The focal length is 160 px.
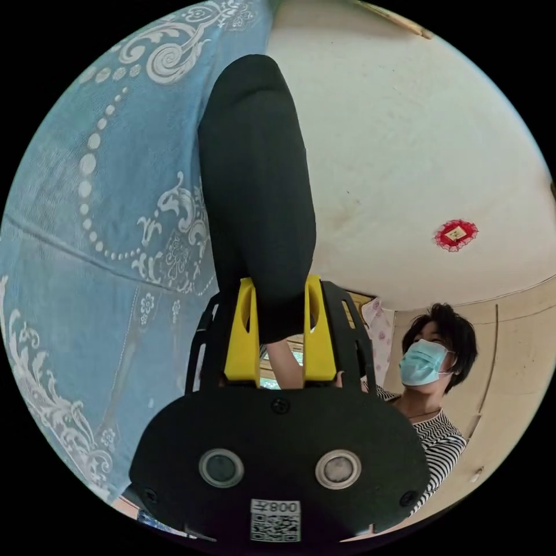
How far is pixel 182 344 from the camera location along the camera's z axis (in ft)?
1.101

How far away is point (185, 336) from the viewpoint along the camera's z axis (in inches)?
13.54
